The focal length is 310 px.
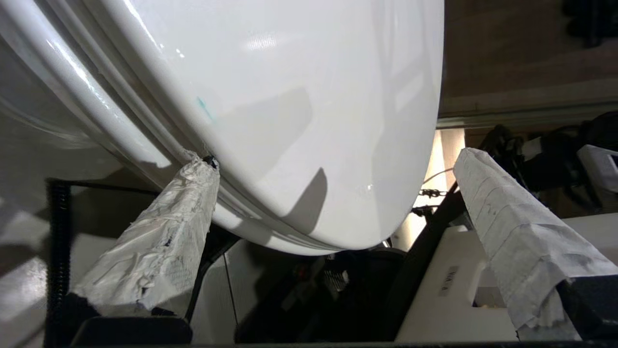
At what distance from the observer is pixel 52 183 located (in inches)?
17.86

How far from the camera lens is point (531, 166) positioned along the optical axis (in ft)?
1.606

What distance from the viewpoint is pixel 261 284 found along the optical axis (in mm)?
418

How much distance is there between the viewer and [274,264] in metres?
0.439

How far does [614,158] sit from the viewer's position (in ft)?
1.366

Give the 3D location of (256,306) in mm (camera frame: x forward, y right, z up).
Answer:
(410, -69, -169)

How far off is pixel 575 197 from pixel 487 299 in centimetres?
31.6

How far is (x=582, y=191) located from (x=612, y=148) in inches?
2.64

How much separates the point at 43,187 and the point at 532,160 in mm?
739

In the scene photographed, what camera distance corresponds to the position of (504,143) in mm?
522

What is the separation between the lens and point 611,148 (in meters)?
0.421

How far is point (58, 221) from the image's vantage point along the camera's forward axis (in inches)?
18.03

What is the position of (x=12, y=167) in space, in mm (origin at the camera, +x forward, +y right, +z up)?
(423, -405, 13)

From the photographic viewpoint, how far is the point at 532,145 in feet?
1.656

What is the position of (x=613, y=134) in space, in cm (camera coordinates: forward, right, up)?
(42.7, 41.9, 5.9)
